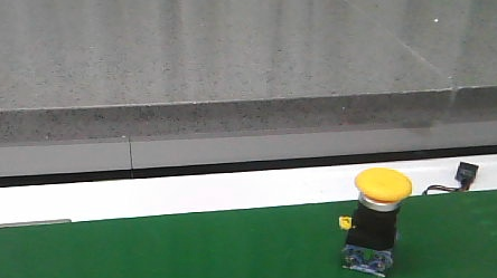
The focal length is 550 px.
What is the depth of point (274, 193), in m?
0.624
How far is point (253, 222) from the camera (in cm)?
46.5
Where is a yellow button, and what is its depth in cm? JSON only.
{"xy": [382, 184], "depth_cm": 37.9}
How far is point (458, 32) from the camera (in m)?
0.797
